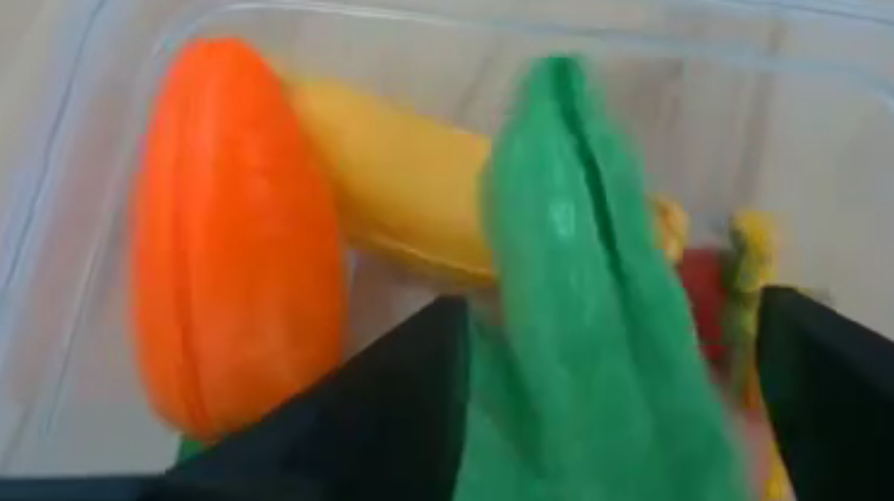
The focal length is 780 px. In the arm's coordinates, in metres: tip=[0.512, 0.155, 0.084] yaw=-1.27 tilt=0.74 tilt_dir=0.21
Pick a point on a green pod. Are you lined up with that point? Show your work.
Green pod: pixel (588, 303)
Going straight down, the gripper lands at: (600, 338)
Offset right in the image ≈ -0.002 m
Offset up in the image ≈ 0.006 m
Image right, in the arm's axes = (cos(yaw), sin(yaw)) = (cos(-1.27), sin(-1.27)) = (0.296, -0.955)
Image up, in the arm's axes = (-sin(yaw), cos(yaw)) = (0.955, 0.296)
Move = offset right × image right + offset up × image up = -0.002 × (0.296, -0.955) + 0.006 × (0.955, 0.296) = (0.005, 0.004) m
Goal = tip + move = (0.512, 0.155) + (0.005, 0.004) = (0.517, 0.159) m
Length of the move = √(0.005² + 0.004²) = 0.006 m
Lined up (within 0.02 m)? 0.006 < 0.02, so yes
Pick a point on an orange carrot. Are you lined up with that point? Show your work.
Orange carrot: pixel (231, 240)
Going straight down, the gripper lands at: (600, 338)
Offset right in the image ≈ -0.060 m
Offset up in the image ≈ 0.018 m
Image right, in the arm's axes = (cos(yaw), sin(yaw)) = (cos(-1.27), sin(-1.27)) = (0.296, -0.955)
Image up, in the arm's axes = (-sin(yaw), cos(yaw)) = (0.955, 0.296)
Move = offset right × image right + offset up × image up = -0.060 × (0.296, -0.955) + 0.018 × (0.955, 0.296) = (-0.001, 0.063) m
Goal = tip + move = (0.512, 0.155) + (-0.001, 0.063) = (0.511, 0.218) m
Length of the move = √((-0.001)² + 0.063²) = 0.063 m
Lined up (within 0.02 m)? 0.063 ≥ 0.02, so no
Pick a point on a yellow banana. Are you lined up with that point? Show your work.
Yellow banana: pixel (391, 183)
Going straight down, the gripper lands at: (600, 338)
Offset right in the image ≈ -0.037 m
Offset up in the image ≈ 0.038 m
Image right, in the arm's axes = (cos(yaw), sin(yaw)) = (cos(-1.27), sin(-1.27)) = (0.296, -0.955)
Image up, in the arm's axes = (-sin(yaw), cos(yaw)) = (0.955, 0.296)
Move = offset right × image right + offset up × image up = -0.037 × (0.296, -0.955) + 0.038 × (0.955, 0.296) = (0.025, 0.047) m
Goal = tip + move = (0.512, 0.155) + (0.025, 0.047) = (0.537, 0.202) m
Length of the move = √(0.025² + 0.047²) = 0.053 m
Lined up (within 0.02 m)? 0.053 ≥ 0.02, so no
